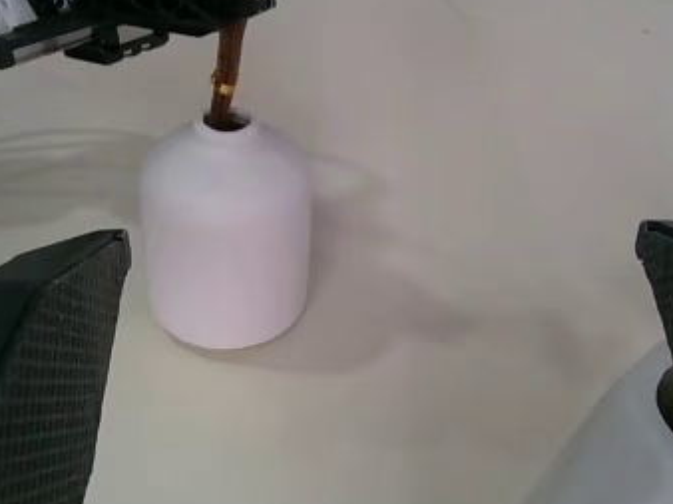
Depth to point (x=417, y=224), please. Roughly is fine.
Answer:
17 in.
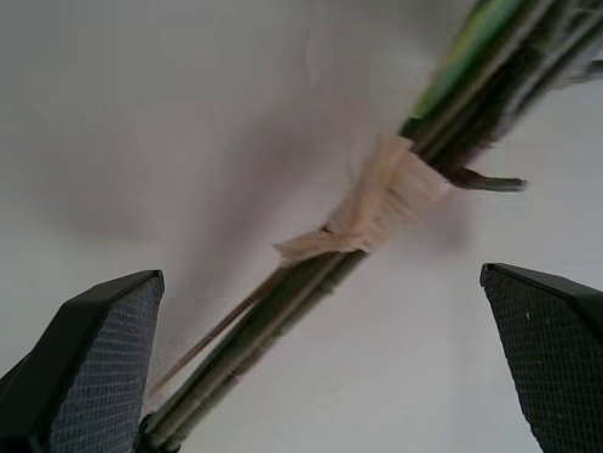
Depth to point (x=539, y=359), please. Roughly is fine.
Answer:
3 in.
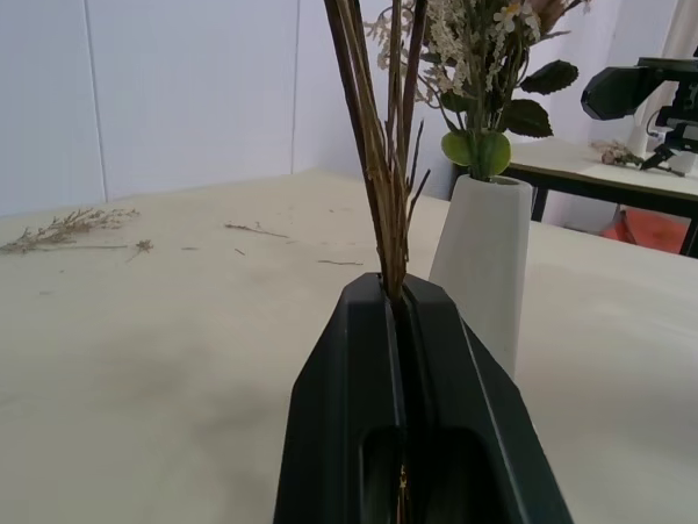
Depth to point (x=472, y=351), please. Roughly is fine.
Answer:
3 in.
